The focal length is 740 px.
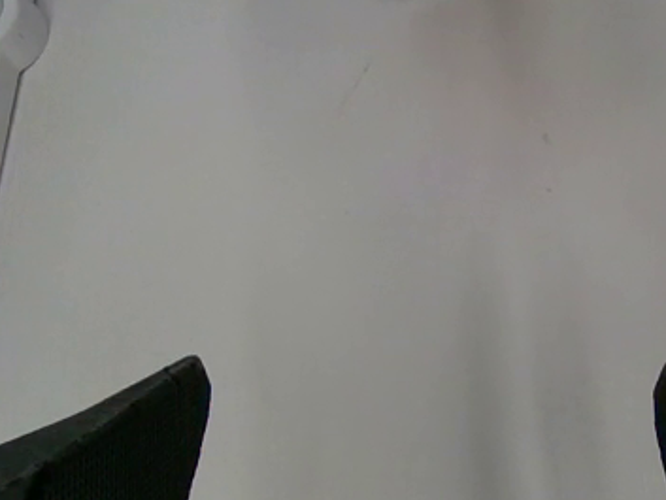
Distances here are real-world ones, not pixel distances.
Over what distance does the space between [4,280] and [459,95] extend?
0.275 m

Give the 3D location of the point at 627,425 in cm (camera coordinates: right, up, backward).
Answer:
(12.1, -7.2, -28.8)

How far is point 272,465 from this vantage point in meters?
0.341

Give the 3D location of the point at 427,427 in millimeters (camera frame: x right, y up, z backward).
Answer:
(42, -78, -320)

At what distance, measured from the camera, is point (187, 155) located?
0.430 m

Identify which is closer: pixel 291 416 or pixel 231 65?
pixel 291 416

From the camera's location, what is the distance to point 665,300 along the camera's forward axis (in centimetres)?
30.0

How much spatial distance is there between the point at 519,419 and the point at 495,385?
19 millimetres

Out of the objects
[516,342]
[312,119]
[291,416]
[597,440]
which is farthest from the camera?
[312,119]

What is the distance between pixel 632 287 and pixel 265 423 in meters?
0.180

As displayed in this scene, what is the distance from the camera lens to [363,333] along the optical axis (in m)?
0.349

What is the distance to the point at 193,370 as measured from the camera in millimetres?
149

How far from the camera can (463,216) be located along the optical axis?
352mm

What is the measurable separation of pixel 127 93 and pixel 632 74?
0.958 ft

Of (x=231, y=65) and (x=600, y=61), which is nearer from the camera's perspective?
(x=600, y=61)

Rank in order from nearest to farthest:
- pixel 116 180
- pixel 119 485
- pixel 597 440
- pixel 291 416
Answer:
pixel 119 485
pixel 597 440
pixel 291 416
pixel 116 180

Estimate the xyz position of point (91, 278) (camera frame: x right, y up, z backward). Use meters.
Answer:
(-0.129, -0.016, -0.423)

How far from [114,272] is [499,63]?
0.765 ft

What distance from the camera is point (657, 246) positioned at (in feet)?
1.018

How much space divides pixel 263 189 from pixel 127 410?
0.289 metres

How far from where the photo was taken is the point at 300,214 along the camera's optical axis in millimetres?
387

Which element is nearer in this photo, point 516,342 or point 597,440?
point 597,440

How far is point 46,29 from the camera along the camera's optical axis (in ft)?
1.674
